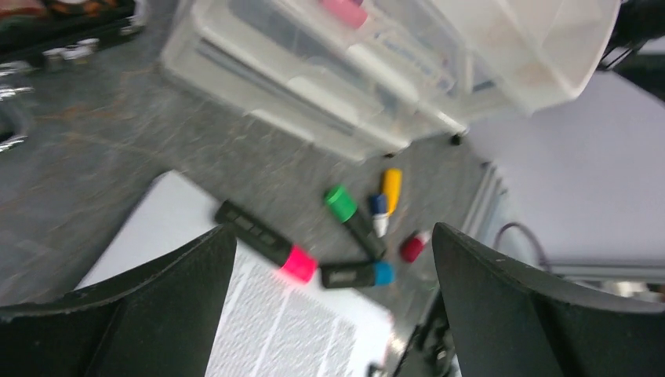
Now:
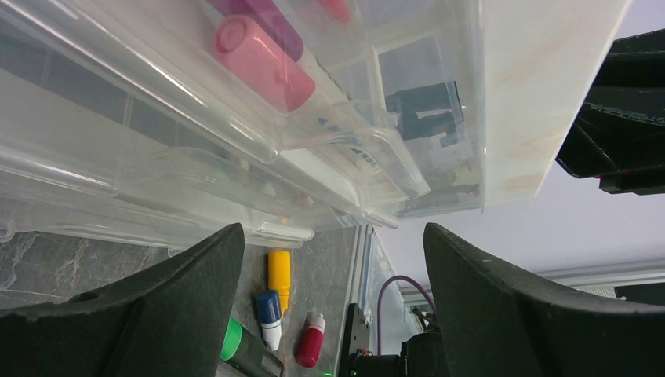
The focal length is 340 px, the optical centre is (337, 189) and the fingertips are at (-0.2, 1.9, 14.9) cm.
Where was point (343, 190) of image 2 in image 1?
[403, 89]
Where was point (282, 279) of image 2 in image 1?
[391, 188]
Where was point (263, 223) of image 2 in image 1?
[365, 122]
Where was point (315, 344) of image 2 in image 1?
[416, 248]
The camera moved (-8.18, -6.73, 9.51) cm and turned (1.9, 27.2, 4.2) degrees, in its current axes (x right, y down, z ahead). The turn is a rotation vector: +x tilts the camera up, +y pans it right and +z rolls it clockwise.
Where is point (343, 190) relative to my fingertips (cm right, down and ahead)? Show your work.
Match in image 1: (403, 89)
Lens distortion: small
Corrected for the turn = (403, 89) rotated by (-1.9, -27.2, -4.2) degrees = (231, 100)
Disparity in x = 231 - 343 = -112 px
Pixels from centre = 231 - 337 = -106 px
Depth = (focal length · move right - pixels from centre · move ahead) / disparity = (340 · (-8.18) - (-106) · 9.51) / (-112) = (-2781.2 - (-1008.06)) / (-112) = -1773.14 / (-112) = 15.8 cm
Right of the camera = (x - centre x) · depth / focal length = (343 - 337) · 15.8 / 340 = 0.3 cm
Down from the camera = (y - centre y) · depth / focal length = (190 - 189) · 15.8 / 340 = 0.0 cm
Offset = (right, down, depth) - fingertips = (0.3, 0.0, 15.8) - (-0.2, 1.9, 14.9) = (0.5, -1.9, 0.9) cm
Between the fingers? no
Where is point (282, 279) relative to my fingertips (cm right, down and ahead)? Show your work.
Match in image 1: (391, 188)
Lens distortion: small
Corrected for the turn = (391, 188) rotated by (-1.9, -27.2, -4.2) degrees = (226, 202)
Disparity in y = 202 - 279 = -77 px
Pixels from centre = 202 - 189 = 13 px
Depth = (focal length · move down - pixels from centre · move ahead) / disparity = (340 · (-6.73) - 13 · 9.51) / (-77) = (-2288.2 - 123.63) / (-77) = -2411.83 / (-77) = 31.3 cm
Right of the camera = (x - centre x) · depth / focal length = (282 - 337) · 31.3 / 340 = -5.1 cm
Down from the camera = (y - centre y) · depth / focal length = (279 - 189) · 31.3 / 340 = 8.3 cm
Offset = (right, down, depth) - fingertips = (-5.1, 8.3, 31.3) - (-0.2, 1.9, 14.9) = (-4.9, 6.4, 16.4) cm
Between the fingers? no
